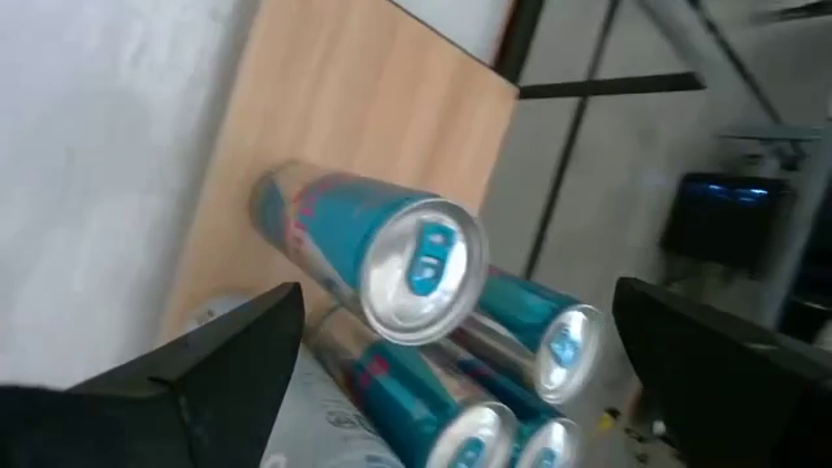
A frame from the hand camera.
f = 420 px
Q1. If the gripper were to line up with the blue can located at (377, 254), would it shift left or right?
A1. To line up with the blue can located at (377, 254), the gripper must shift left.

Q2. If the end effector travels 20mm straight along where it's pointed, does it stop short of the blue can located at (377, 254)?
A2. yes

